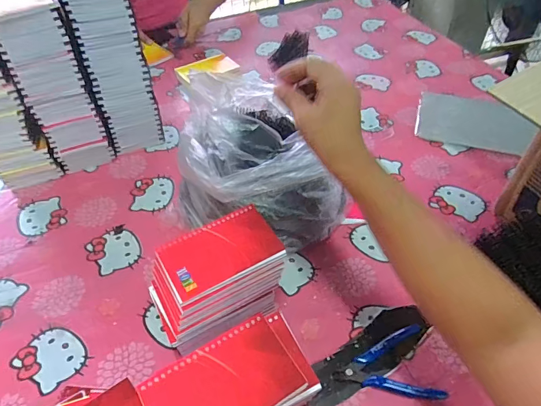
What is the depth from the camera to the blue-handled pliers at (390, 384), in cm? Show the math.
Opposite edges: (333, 376), (448, 396)
Real span across the line of sight ~ 13.8 cm
Span in pixels = sqrt((448 - 333)**2 + (396 - 376)**2) = 117 px
Focal length ~ 400 px
Depth = focal length * real span / span in pixels = 400 * 13.8 / 117 = 47.2 cm
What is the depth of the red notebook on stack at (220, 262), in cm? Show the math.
Opposite edges: (167, 281), (270, 227)
Real span across the line of sight ~ 13.5 cm
Span in pixels = sqrt((270 - 167)**2 + (281 - 227)**2) = 116 px
Depth = focal length * real span / span in pixels = 400 * 13.5 / 116 = 46.6 cm
